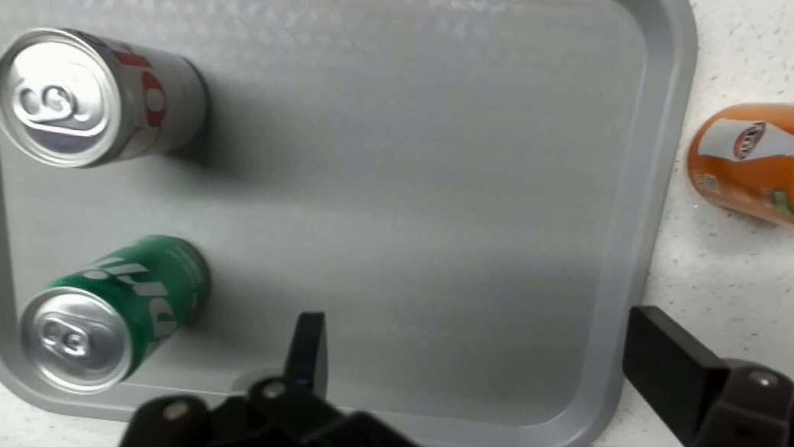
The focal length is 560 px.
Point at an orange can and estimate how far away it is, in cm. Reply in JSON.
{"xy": [756, 161], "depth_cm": 25.3}
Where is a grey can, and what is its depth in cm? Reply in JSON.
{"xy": [161, 100], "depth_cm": 26.0}
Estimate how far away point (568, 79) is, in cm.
31.0
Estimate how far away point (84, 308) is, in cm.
25.4
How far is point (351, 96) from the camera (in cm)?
32.0
